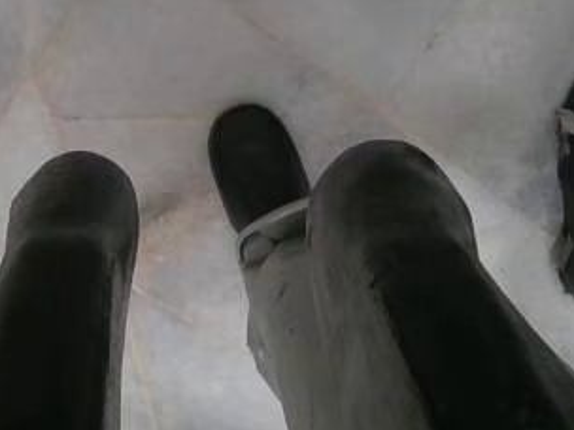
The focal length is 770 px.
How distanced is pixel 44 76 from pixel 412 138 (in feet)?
0.969

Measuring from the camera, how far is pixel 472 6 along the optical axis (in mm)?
615

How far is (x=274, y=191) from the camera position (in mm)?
575

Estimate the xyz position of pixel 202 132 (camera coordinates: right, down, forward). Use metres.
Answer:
(-0.067, -0.065, 0.610)

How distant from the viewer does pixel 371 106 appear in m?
0.622

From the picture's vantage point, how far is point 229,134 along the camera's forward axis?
0.591 m

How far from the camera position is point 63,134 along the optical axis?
0.597m

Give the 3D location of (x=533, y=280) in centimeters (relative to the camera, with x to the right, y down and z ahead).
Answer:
(19.7, 5.2, 67.2)

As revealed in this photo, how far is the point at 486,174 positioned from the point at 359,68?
13.4 centimetres

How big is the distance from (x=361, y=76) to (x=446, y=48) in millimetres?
69

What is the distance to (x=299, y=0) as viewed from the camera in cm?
59.6

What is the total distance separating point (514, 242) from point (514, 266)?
21mm

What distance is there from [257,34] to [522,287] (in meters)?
0.299

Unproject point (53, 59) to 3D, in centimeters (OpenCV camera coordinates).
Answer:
(-18.3, -12.2, 58.3)

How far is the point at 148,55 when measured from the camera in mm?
591

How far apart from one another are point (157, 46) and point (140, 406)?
0.301 meters

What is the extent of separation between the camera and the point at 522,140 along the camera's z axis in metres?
0.644

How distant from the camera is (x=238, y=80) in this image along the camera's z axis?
604 millimetres
